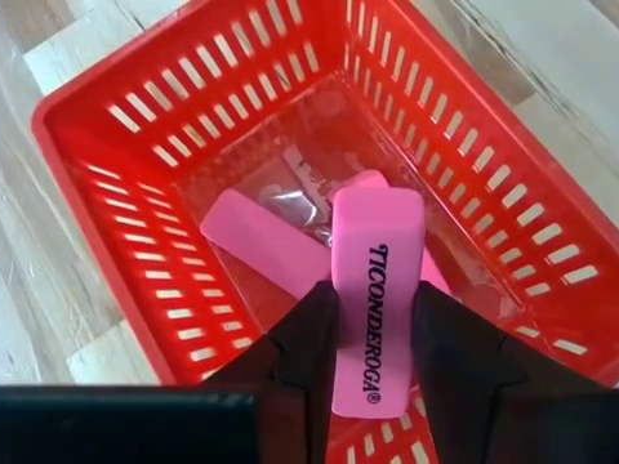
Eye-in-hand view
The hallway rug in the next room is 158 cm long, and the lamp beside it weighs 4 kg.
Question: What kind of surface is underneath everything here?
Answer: A light, wood-look surface

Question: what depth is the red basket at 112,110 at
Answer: 14.4 centimetres

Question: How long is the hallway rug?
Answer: 158 cm

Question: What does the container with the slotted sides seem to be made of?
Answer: It seems to be made of plastic.

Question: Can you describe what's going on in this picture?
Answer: A dark gripper holds a pink Ticonderoga eraser above a red slotted basket that has more pink pieces inside.

